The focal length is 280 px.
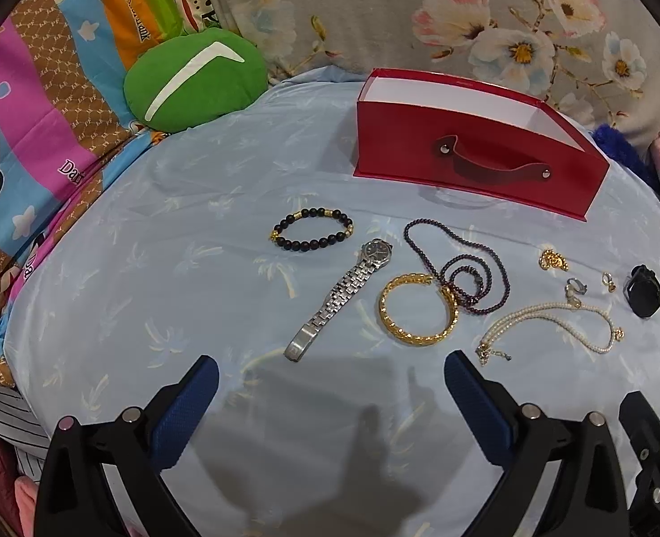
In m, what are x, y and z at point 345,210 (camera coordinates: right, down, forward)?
(0.015, -0.058, 0.270)

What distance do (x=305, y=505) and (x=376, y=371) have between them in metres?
0.10

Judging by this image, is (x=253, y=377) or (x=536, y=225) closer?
(x=253, y=377)

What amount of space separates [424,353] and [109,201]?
0.51 metres

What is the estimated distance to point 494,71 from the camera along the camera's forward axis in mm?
442

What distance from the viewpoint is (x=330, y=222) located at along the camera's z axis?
262 millimetres

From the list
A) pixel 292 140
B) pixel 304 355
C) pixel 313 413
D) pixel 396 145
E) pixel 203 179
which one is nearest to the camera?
pixel 313 413

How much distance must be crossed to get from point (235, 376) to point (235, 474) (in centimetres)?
7.0

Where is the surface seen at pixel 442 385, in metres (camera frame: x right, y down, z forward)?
(0.073, 0.076, 0.157)

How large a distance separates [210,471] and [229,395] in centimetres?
5.7

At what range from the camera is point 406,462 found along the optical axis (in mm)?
129

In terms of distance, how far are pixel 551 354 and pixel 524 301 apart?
0.05m

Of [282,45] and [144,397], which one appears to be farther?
[282,45]

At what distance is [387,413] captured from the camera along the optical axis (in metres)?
0.15

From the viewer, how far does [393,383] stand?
0.532 ft

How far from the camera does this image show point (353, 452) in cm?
13.6

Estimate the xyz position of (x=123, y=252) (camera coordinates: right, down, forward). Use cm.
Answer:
(-24.8, -2.1, 26.3)

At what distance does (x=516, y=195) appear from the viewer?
270mm

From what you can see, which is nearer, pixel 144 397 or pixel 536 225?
pixel 144 397

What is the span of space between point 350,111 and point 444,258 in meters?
0.38

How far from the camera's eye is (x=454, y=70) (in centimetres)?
48.3

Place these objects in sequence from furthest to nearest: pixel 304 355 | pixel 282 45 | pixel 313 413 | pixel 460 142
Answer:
1. pixel 282 45
2. pixel 460 142
3. pixel 304 355
4. pixel 313 413

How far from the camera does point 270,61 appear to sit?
0.57 meters
